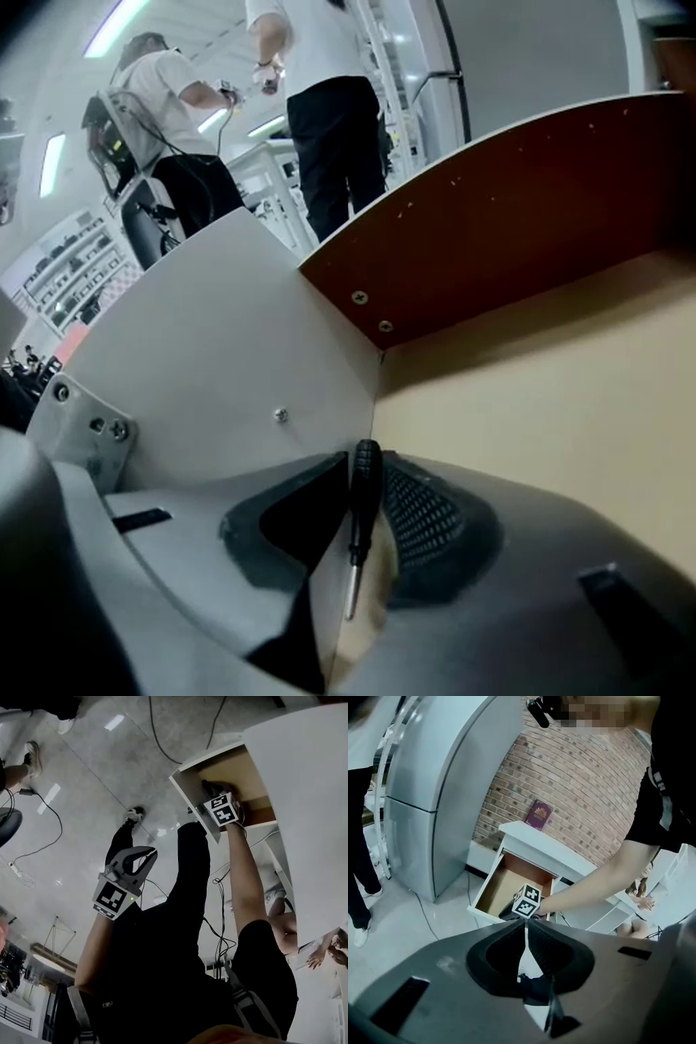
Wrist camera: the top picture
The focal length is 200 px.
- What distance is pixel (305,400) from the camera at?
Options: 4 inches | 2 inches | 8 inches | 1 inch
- 4 inches
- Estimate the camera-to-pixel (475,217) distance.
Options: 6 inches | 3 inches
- 3 inches
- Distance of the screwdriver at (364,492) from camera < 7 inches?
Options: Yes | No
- Yes
